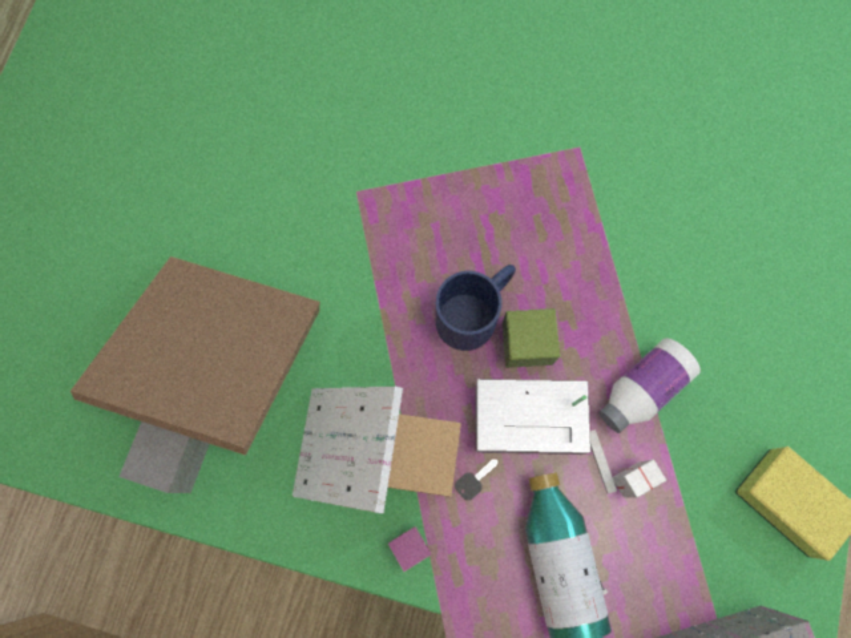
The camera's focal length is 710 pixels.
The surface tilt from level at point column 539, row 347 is 0°.
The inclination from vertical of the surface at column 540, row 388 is 90°.
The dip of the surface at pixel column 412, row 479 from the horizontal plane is 0°.
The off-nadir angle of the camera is 14°.
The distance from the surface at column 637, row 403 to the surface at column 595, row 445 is 2.6 in.
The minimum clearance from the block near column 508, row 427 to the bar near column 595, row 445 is 0.2 in.
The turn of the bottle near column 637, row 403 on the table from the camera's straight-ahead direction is 51°.
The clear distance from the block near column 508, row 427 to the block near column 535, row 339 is 0.8 in.
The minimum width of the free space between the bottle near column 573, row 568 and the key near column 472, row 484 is 1.6 in.
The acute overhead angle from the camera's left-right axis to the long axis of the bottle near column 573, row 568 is 79°.
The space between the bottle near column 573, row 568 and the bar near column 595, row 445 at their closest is 1.7 in.
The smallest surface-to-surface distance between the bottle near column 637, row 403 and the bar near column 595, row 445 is 0.5 in.
